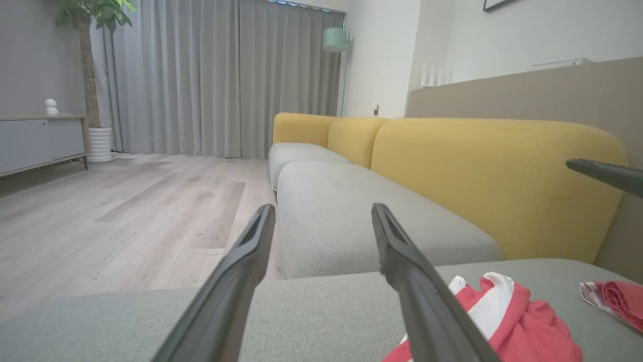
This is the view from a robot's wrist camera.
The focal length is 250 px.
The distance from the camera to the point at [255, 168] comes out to 2.8 m.
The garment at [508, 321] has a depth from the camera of 0.3 m.
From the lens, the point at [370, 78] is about 2.4 m away.
